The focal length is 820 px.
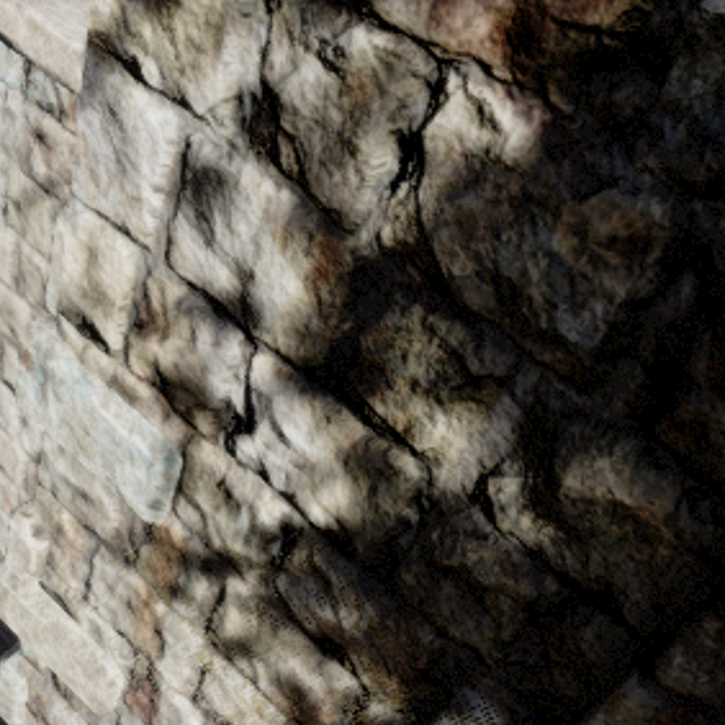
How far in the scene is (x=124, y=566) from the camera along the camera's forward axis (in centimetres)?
287

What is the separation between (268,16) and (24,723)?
3.82 meters

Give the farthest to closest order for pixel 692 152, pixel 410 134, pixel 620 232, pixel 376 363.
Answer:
pixel 376 363 > pixel 410 134 > pixel 620 232 > pixel 692 152

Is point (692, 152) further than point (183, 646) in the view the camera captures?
No

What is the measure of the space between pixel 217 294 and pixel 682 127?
3.86 feet

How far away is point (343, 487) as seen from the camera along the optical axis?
210cm

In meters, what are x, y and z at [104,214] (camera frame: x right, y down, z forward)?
(-0.70, -0.39, 2.24)

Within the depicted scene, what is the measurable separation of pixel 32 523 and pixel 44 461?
36 centimetres

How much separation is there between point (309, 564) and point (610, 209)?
132 centimetres

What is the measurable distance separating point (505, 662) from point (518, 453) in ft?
1.97

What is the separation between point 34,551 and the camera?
3.16m

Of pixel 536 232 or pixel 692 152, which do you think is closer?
pixel 692 152

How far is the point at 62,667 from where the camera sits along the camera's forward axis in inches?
133

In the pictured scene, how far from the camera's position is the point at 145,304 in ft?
7.48

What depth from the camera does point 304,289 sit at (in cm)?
193

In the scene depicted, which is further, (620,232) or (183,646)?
(183,646)

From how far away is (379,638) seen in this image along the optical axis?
2.24 m

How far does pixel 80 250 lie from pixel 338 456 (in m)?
0.96

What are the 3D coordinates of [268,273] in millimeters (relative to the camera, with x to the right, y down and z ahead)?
(-225, -205, 1975)

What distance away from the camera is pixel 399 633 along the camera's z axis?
2.19 metres

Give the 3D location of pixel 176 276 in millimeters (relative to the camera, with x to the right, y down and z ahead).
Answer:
(-489, -218, 2165)

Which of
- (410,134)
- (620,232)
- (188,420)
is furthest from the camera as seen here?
(188,420)

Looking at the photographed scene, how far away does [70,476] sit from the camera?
2871mm
